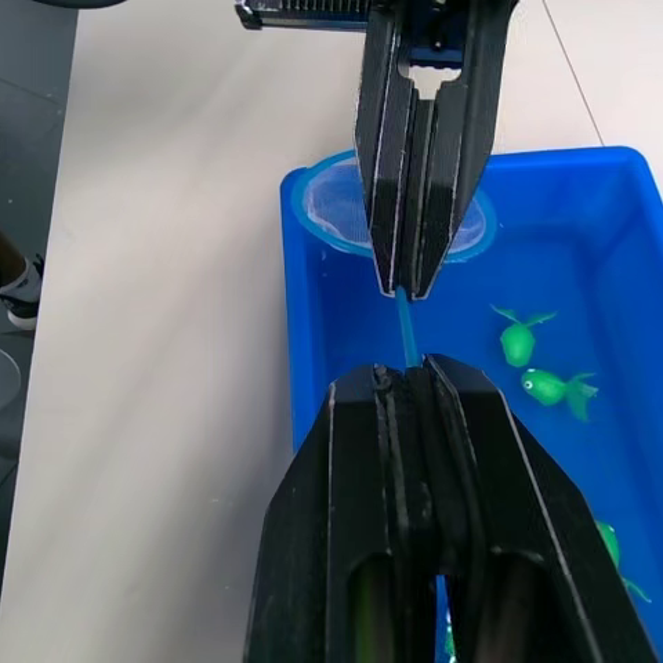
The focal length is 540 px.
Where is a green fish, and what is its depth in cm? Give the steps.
Location: (518, 341)
Edge pixels: (518, 367), (523, 321)
Span in pixels = sqrt((523 - 518)**2 + (367 - 321)**2) = 46 px
True span ~ 2.4 cm
Distance from the camera = focal length * true span / span in pixels = 540 * 2.4 / 46 = 28.2 cm
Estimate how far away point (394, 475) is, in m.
0.063
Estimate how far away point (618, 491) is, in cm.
24.9
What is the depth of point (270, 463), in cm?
26.7
